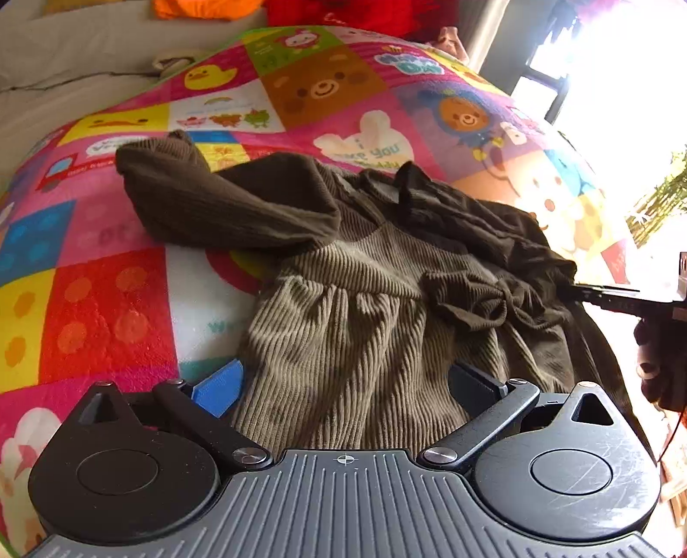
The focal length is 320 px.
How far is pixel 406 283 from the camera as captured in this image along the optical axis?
241 millimetres

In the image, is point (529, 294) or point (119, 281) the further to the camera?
point (529, 294)

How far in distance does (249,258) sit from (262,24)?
3.023 feet

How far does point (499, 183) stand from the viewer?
43.8 cm

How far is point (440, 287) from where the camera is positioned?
238 mm

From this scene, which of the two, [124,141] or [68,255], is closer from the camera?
[68,255]

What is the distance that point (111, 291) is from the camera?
17.4cm

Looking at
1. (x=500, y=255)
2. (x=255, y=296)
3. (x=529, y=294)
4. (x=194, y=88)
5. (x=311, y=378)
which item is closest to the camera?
(x=311, y=378)

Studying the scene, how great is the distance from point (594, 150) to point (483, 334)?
2.720 metres

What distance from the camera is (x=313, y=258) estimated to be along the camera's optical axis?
223mm

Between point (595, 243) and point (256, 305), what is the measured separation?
508mm

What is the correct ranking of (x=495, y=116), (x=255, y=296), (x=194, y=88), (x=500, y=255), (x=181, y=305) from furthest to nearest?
(x=194, y=88)
(x=495, y=116)
(x=500, y=255)
(x=255, y=296)
(x=181, y=305)

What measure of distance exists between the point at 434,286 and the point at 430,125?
34.2 cm

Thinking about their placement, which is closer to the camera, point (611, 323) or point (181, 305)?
point (181, 305)

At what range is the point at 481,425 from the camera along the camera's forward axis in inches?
2.84

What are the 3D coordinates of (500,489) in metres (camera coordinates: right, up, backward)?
(0.031, -0.041, -0.047)

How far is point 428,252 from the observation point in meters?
0.286

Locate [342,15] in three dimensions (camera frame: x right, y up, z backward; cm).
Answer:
(-0.2, 72.9, -67.1)

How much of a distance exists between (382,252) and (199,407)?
211 mm

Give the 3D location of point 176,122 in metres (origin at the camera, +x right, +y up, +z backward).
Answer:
(-0.283, 0.266, -0.448)

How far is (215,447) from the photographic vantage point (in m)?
0.062

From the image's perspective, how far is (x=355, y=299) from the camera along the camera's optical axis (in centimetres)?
21.9

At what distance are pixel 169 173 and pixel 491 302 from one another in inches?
10.06
